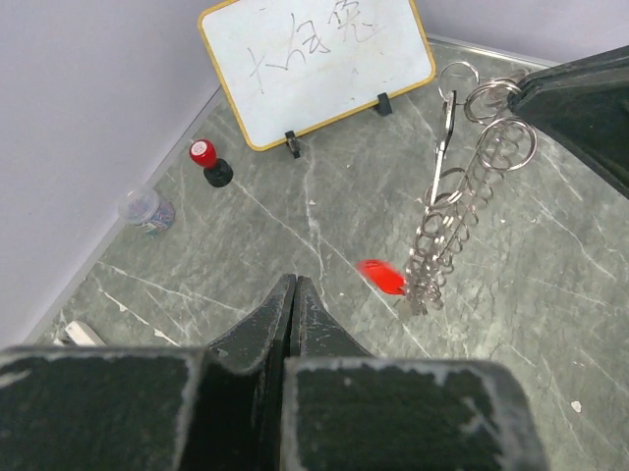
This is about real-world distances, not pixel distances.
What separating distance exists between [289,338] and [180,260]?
50.2 centimetres

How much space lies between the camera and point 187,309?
522 mm

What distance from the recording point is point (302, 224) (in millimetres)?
539

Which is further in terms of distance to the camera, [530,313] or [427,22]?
[427,22]

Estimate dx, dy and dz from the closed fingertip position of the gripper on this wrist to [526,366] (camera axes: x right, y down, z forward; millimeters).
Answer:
(230, 121, 265)

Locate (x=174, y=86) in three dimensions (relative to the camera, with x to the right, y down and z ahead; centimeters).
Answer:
(-22.4, -24.4, 61.6)

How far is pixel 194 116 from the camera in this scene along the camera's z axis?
67.0cm

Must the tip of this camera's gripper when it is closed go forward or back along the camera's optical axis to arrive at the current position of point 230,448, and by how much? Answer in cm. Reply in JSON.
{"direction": "back", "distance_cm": 9.9}

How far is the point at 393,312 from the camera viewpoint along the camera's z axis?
466 mm

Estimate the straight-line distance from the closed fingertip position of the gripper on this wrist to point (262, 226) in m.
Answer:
0.409

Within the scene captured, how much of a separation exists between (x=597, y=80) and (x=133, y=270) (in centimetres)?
57.1

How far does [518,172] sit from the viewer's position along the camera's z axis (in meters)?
0.506

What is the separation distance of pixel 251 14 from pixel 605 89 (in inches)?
20.55

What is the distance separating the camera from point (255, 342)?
0.272ft

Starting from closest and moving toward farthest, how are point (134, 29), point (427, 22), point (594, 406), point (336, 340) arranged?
point (336, 340), point (594, 406), point (134, 29), point (427, 22)

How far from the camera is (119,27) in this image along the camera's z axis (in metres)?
0.501

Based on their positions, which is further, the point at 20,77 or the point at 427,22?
the point at 427,22

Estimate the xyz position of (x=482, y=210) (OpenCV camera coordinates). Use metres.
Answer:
(0.218, -0.036, 0.495)

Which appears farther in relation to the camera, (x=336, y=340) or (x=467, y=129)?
(x=467, y=129)

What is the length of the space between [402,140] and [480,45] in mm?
219

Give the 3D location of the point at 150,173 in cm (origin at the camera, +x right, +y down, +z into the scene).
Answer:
(-27.1, -10.8, 63.9)

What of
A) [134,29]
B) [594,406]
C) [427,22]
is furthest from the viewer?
[427,22]

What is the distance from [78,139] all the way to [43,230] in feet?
0.438

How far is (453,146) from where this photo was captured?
21.26 inches

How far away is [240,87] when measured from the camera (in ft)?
1.827

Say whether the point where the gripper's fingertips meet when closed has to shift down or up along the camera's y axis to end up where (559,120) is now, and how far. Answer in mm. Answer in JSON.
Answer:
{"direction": "up", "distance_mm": 65}

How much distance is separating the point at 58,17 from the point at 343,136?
382 millimetres
